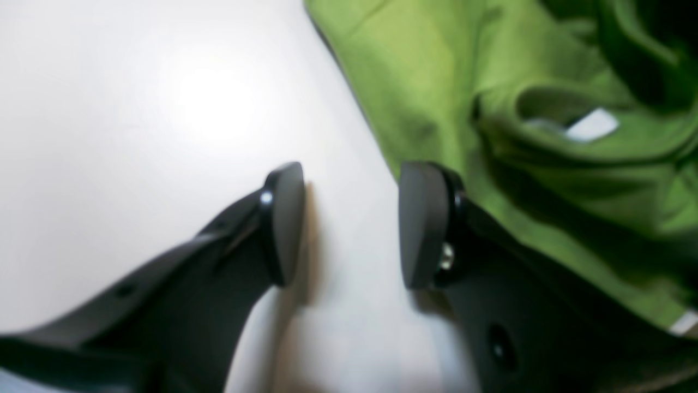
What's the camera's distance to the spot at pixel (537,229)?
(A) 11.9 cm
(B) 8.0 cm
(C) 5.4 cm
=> (A) 11.9 cm
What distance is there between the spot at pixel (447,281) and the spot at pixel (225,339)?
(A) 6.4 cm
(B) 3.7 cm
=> (A) 6.4 cm
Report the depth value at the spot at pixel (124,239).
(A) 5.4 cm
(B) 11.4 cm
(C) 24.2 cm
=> (B) 11.4 cm
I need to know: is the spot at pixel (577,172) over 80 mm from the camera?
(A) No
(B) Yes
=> (B) Yes
